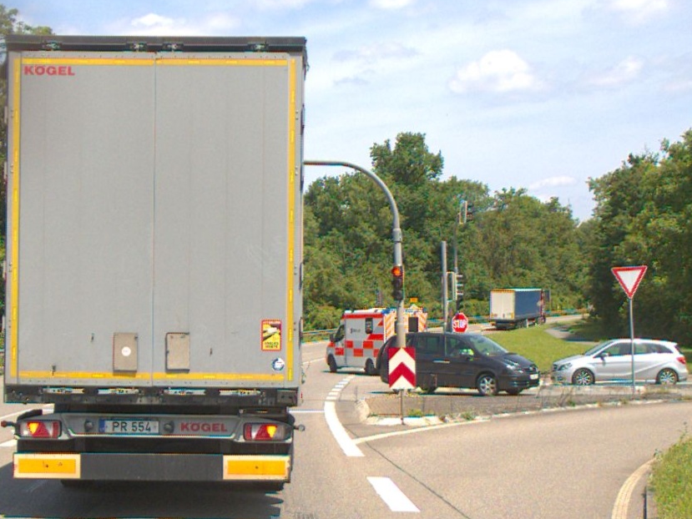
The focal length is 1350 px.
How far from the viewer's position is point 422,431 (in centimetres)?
2317

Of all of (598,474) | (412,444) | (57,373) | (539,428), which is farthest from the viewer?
(539,428)

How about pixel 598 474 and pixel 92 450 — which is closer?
pixel 92 450

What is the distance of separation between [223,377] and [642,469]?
742 cm

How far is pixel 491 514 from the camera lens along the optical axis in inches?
484

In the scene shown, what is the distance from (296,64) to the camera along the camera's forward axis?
37.9 feet

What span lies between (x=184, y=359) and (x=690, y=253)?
49.9 meters

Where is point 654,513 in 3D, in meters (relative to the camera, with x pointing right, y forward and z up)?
(2.68, 11.88, -2.11)

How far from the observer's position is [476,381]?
38197 millimetres

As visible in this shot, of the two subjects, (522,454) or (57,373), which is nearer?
(57,373)

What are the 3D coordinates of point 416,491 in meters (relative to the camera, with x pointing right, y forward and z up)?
(0.74, 14.02, -2.29)

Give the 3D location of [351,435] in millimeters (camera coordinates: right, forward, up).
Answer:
(101, 22233, -2763)

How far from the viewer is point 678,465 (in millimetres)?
13697

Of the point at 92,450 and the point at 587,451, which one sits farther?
the point at 587,451

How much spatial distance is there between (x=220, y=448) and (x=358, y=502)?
142cm

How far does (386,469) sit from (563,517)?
461 centimetres

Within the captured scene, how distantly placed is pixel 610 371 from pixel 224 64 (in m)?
35.1

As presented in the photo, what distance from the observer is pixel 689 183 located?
61.2 meters

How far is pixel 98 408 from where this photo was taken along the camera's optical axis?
12.3 metres

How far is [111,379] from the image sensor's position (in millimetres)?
11273

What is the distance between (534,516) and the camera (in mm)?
12140

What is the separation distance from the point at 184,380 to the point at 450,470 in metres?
5.85

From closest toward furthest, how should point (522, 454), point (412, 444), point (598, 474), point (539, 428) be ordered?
1. point (598, 474)
2. point (522, 454)
3. point (412, 444)
4. point (539, 428)
